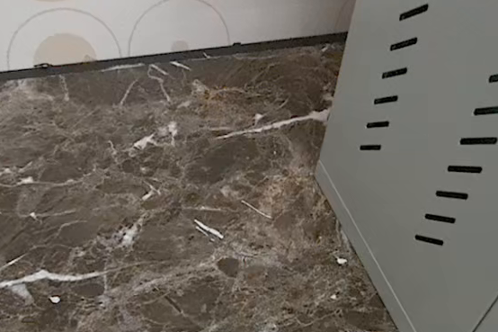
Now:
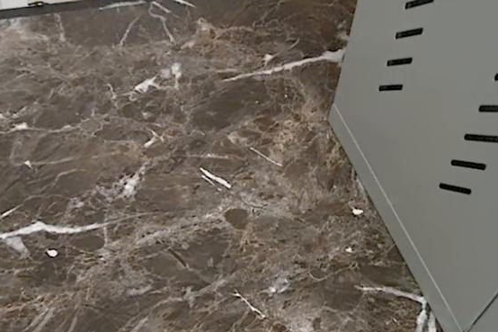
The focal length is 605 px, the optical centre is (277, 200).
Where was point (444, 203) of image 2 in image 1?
[420, 253]
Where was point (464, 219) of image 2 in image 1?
[437, 267]
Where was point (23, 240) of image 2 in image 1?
[28, 287]
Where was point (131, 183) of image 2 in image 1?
[130, 234]
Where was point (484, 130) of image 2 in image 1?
[452, 187]
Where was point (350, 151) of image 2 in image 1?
[334, 204]
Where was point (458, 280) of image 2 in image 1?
[434, 324]
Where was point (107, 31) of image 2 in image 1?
[108, 92]
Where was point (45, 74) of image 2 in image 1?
[50, 131]
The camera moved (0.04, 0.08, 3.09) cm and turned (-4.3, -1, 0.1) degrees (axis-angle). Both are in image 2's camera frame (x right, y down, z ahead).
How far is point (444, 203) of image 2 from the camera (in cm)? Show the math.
In image 1: (420, 253)
Lens distortion: small
Without the rotation = (420, 253) rotated by (4.3, 1, -0.1) degrees = (431, 207)
Disparity in x = 431 - 444 = -13 px
Pixels from centre = 431 - 277 = 154 px
Depth = (focal length * move right - pixels from centre * move ahead) / disparity = (605 * 0.04 - 154 * 3.09) / (-13) = (24.2 - 475.86) / (-13) = -451.66 / (-13) = 34.7 cm
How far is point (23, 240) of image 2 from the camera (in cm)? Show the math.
In image 1: (28, 287)
Lens distortion: small, but non-square pixels can throw off triangulation
Depth ~ 39.0 cm
